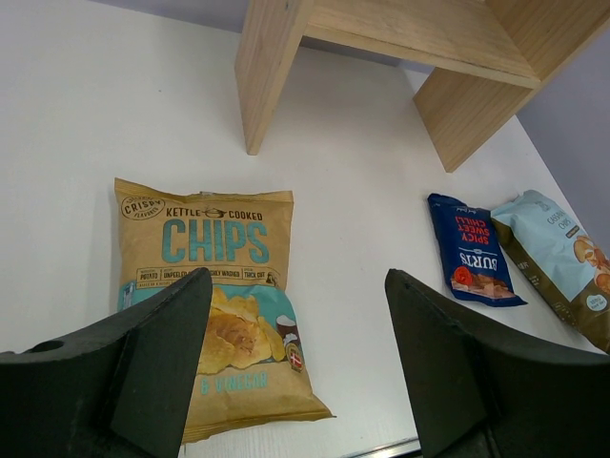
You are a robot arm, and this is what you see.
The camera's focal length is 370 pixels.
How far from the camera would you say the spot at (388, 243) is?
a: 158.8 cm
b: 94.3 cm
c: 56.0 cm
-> c
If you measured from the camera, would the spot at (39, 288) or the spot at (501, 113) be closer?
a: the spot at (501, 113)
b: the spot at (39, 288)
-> b
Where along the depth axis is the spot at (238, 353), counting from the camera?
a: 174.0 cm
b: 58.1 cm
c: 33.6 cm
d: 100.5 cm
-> c
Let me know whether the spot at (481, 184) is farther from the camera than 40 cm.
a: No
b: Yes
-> b
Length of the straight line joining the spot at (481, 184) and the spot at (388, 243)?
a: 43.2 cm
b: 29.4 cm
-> b
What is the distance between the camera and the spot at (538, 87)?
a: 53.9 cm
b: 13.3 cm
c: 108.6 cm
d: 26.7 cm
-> a
